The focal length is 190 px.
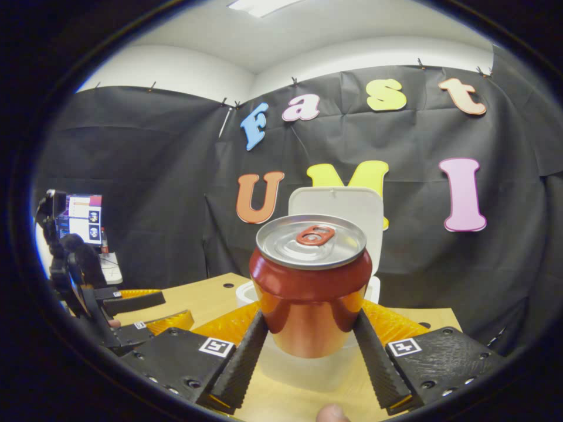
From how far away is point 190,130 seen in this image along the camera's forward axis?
1167 mm

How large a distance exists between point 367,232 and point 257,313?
0.27 m

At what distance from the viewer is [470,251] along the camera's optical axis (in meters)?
0.38

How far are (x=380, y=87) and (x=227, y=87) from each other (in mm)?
1651

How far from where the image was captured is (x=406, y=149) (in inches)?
22.57

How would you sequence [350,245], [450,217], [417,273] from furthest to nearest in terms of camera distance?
[417,273] → [450,217] → [350,245]

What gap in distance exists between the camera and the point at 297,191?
38.5cm

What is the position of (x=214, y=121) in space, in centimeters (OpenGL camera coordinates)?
(-56.9, 80.3, -127.7)

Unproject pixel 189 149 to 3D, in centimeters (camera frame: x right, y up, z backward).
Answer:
(-67.9, 50.0, -117.0)

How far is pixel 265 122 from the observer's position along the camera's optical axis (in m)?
1.08

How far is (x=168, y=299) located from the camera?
24.57 inches

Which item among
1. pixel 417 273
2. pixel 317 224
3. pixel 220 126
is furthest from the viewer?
pixel 220 126

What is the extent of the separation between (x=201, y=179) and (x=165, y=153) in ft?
1.17

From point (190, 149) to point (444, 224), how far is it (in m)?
1.52

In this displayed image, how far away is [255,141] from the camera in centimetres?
109.9

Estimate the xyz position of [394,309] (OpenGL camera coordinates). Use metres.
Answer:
(0.426, -0.443, -0.535)

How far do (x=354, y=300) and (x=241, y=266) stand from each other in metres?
1.07

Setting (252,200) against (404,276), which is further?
(252,200)

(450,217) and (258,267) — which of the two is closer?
(258,267)

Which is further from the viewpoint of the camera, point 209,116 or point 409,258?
point 209,116

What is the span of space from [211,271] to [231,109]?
1442 millimetres

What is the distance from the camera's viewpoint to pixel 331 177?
762 millimetres

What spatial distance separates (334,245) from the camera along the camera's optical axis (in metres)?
0.08
